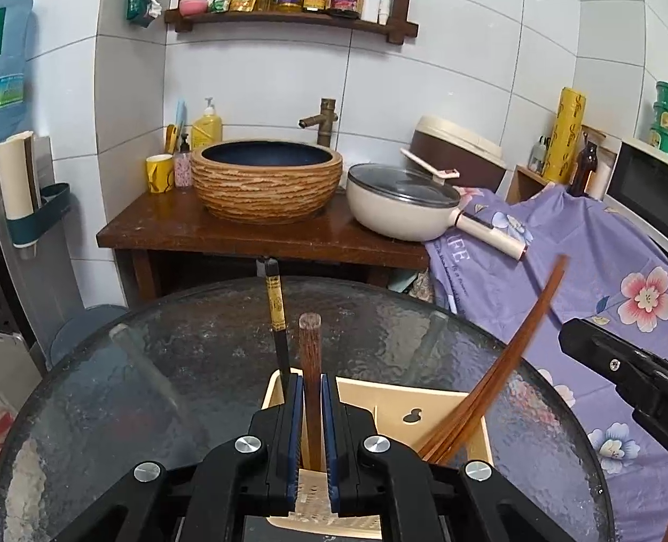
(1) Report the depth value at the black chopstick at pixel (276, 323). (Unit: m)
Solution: 0.186 m
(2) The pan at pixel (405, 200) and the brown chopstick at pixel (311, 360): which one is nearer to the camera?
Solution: The brown chopstick
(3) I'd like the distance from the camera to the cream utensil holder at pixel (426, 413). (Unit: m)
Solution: 0.213 m
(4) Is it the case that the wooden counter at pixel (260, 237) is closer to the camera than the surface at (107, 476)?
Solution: No
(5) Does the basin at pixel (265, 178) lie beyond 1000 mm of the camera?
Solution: No
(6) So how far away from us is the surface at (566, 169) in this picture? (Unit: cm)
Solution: 88.8 cm
